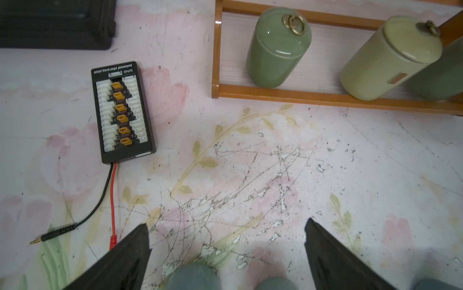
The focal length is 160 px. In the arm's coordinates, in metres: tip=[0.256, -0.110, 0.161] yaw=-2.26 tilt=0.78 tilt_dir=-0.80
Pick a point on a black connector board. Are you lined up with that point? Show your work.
Black connector board: pixel (123, 116)
Going straight down, the gripper lands at: (216, 211)
Offset right in the image ≈ -0.138 m
Offset up in the image ≈ 0.122 m
Image right, in the arm's axes = (cos(yaw), sin(yaw)) = (cos(-2.26), sin(-2.26)) = (-0.636, -0.772)
Image up, in the arm's axes = (-sin(yaw), cos(yaw)) = (0.772, -0.636)
Move = offset right × image right + offset up × image up = -0.138 × (-0.636, -0.772) + 0.122 × (0.772, -0.636) = (0.182, 0.029) m
Goal = tip + move = (0.256, -0.110) + (0.182, 0.029) = (0.438, -0.081) m
Length of the move = √(0.182² + 0.029²) = 0.184 m
Lined up (within 0.02 m)? 0.184 ≥ 0.02, so no
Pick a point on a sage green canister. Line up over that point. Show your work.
Sage green canister: pixel (282, 37)
Going straight down, the gripper lands at: (216, 211)
Offset right in the image ≈ 0.071 m
Offset up in the image ≈ 0.191 m
Image right, in the arm's axes = (cos(yaw), sin(yaw)) = (cos(-2.26), sin(-2.26)) = (-0.636, -0.772)
Image up, in the arm's axes = (-sin(yaw), cos(yaw)) = (0.772, -0.636)
Move = offset right × image right + offset up × image up = 0.071 × (-0.636, -0.772) + 0.191 × (0.772, -0.636) = (0.102, -0.176) m
Goal = tip + move = (0.256, -0.110) + (0.102, -0.176) = (0.358, -0.286) m
Length of the move = √(0.102² + (-0.176)²) = 0.203 m
Lined up already (within 0.02 m)? 0.203 ≥ 0.02, so no
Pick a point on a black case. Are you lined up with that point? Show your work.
Black case: pixel (76, 24)
Going straight down, the gripper lands at: (216, 211)
Offset right in the image ≈ -0.205 m
Offset up in the image ≈ 0.234 m
Image right, in the arm's axes = (cos(yaw), sin(yaw)) = (cos(-2.26), sin(-2.26)) = (-0.636, -0.772)
Image up, in the arm's axes = (-sin(yaw), cos(yaw)) = (0.772, -0.636)
Move = offset right × image right + offset up × image up = -0.205 × (-0.636, -0.772) + 0.234 × (0.772, -0.636) = (0.311, 0.009) m
Goal = tip + move = (0.256, -0.110) + (0.311, 0.009) = (0.567, -0.101) m
Length of the move = √(0.311² + 0.009²) = 0.311 m
Lined up (within 0.02 m)? 0.311 ≥ 0.02, so no
